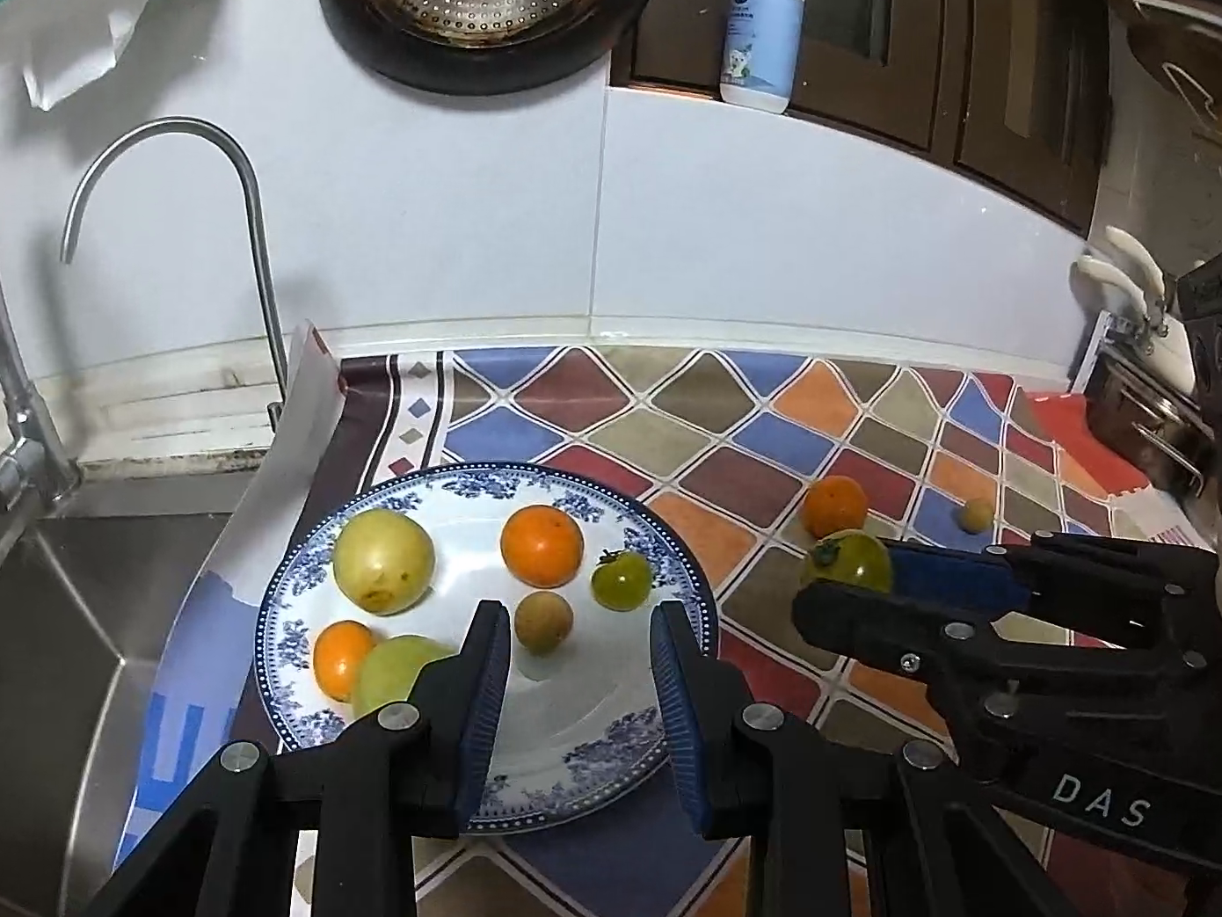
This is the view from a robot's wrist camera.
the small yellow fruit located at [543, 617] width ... 1.1 in.
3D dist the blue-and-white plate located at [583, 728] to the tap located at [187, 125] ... 13.7 in.
